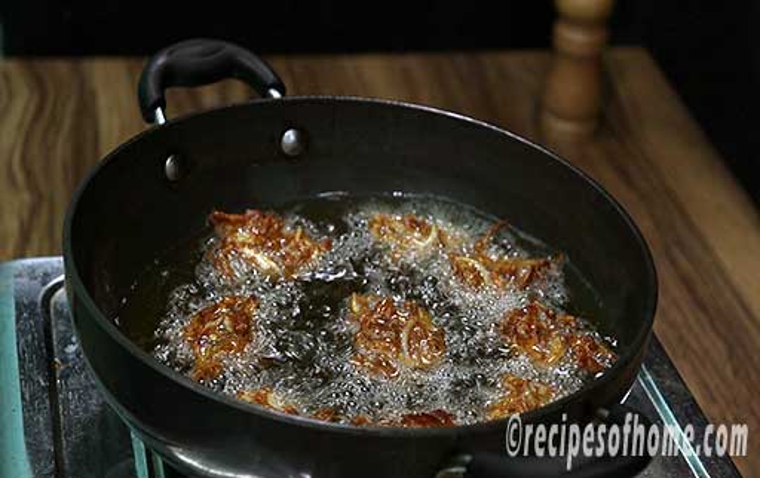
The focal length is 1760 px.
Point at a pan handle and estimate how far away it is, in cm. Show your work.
Pixel: (201, 73)
Edge pixels: (140, 80), (266, 64)
Apparent size = √((266 - 140)² + (80 - 64)²) = 127 px
Real size ≈ 6.2 cm
Depth = focal length × real size / apparent size = 1760 × 6.2 / 127 = 85.9 cm
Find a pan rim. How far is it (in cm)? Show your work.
Pixel: (365, 429)
Edge pixels: (67, 260), (655, 309)
Apparent size = √((655 - 67)² + (309 - 260)²) = 590 px
Real size ≈ 24.0 cm
Depth = focal length × real size / apparent size = 1760 × 24.0 / 590 = 71.6 cm
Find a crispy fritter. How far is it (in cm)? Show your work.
Pixel: (263, 244)
Edge pixels: (214, 230), (328, 250)
Apparent size = √((328 - 214)² + (250 - 230)²) = 116 px
Real size ≈ 5.6 cm
Depth = focal length × real size / apparent size = 1760 × 5.6 / 116 = 85.0 cm
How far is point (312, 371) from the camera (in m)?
0.78
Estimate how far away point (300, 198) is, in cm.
89.2
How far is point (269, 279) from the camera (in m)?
0.84
